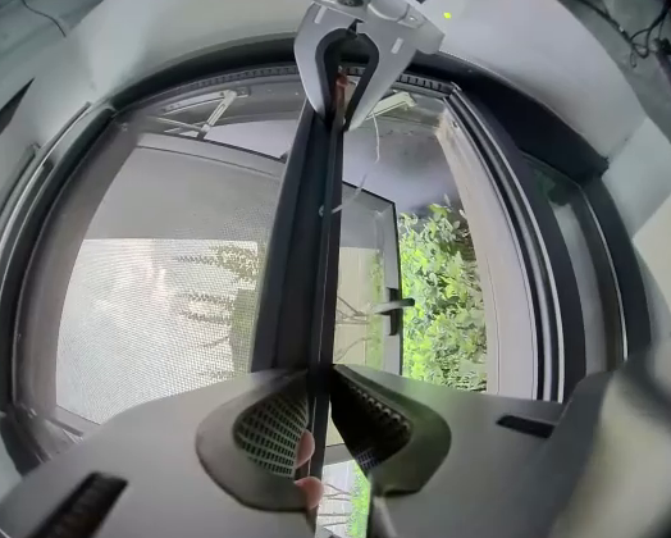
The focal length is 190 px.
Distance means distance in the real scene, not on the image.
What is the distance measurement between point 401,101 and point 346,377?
45.9 centimetres

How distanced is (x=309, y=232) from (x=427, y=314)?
542mm

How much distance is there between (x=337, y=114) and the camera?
0.152m

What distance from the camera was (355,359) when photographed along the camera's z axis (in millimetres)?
430

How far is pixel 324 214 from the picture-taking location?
12.1 cm

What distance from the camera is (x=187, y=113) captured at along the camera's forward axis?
29.2 centimetres

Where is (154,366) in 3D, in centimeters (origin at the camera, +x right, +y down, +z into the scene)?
(-32.8, 18.1, 24.7)

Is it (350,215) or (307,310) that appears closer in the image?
(307,310)

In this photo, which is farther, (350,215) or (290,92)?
(350,215)

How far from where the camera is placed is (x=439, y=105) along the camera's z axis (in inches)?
11.76

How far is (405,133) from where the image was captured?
413mm

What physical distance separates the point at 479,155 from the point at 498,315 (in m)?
0.227

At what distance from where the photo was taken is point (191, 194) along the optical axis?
362 mm

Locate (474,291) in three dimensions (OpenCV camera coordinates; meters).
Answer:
(0.328, 0.053, 0.405)

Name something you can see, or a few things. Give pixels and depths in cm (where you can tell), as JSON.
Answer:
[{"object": "mesh", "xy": [160, 313]}, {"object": "outer sash handle", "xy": [391, 305]}, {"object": "bar", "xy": [324, 236], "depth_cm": 11.7}]

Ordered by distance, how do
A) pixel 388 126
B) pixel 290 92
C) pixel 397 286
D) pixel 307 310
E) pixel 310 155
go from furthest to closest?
pixel 397 286, pixel 388 126, pixel 290 92, pixel 310 155, pixel 307 310

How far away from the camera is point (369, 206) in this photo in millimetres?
580

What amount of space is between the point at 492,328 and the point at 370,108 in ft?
1.028
